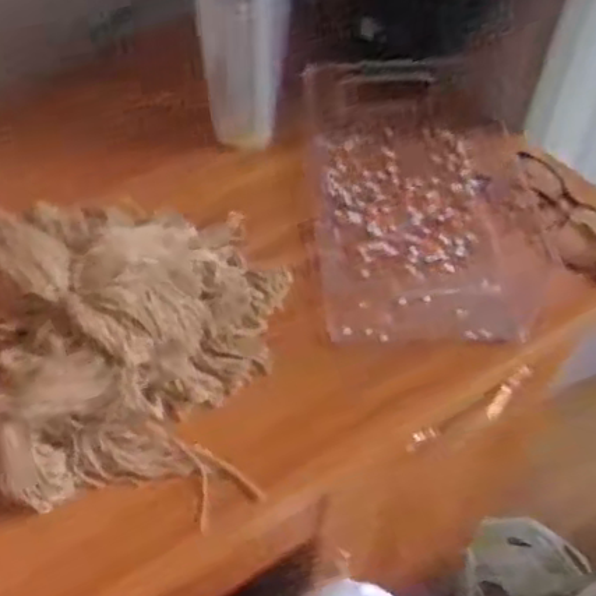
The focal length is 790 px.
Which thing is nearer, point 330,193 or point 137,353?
point 137,353

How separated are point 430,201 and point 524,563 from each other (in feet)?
2.283

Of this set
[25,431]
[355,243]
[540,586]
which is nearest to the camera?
[25,431]

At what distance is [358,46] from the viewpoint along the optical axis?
0.761 meters

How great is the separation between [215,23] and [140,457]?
1.212ft

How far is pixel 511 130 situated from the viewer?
0.722 meters

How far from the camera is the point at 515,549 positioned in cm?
118.2

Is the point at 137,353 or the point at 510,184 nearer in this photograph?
the point at 137,353

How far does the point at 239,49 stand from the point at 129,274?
0.244m

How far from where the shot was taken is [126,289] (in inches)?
20.69

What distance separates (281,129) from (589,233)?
0.924ft

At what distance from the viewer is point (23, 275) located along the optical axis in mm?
509

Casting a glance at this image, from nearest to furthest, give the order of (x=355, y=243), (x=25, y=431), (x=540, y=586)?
1. (x=25, y=431)
2. (x=355, y=243)
3. (x=540, y=586)

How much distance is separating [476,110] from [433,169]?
0.191ft

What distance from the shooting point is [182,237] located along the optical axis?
0.591 meters

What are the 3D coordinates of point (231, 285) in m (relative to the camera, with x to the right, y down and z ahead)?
(-0.051, -0.009, 0.588)

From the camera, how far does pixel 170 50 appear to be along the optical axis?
0.693 m

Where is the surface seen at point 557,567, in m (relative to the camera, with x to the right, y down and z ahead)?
(0.356, 0.377, 1.143)

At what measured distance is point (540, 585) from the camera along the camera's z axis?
117.0cm

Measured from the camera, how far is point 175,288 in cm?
55.5

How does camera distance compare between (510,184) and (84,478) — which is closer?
(84,478)

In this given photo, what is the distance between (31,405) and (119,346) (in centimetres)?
6.9

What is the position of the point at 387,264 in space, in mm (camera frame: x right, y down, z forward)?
(68, -26, 647)
